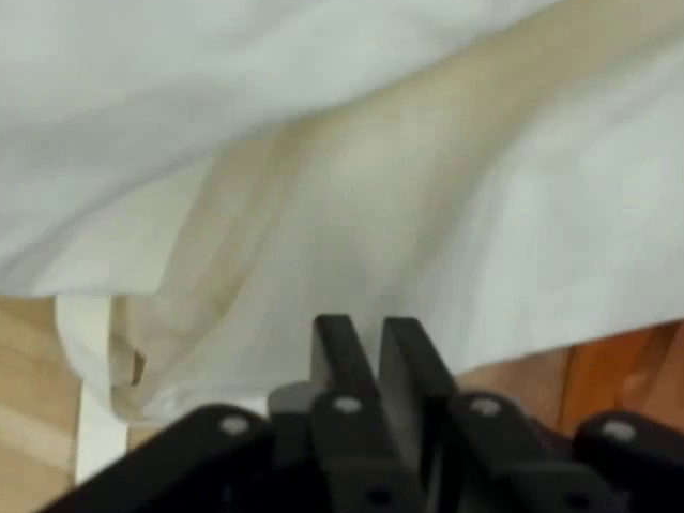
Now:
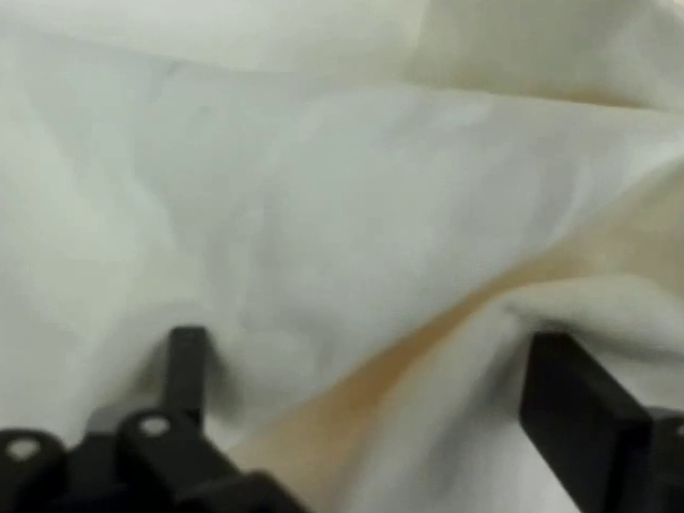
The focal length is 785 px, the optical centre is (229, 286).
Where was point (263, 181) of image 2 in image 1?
out of view
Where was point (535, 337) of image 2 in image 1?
moved
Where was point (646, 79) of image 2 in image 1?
out of view
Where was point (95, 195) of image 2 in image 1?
out of view
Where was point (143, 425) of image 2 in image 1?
on the gripper
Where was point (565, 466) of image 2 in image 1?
on the gripper
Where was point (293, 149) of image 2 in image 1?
out of view
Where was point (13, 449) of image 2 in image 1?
on the gripper
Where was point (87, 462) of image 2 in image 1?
on the gripper
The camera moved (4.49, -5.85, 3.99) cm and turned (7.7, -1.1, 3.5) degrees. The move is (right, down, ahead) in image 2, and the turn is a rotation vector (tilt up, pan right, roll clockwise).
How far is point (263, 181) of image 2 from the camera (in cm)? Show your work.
Match in image 1: out of view, so can't triangulate
Depth ~ 18.1 cm
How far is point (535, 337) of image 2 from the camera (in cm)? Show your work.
Match in image 1: it moved, so can't triangulate
Depth ~ 16.2 cm
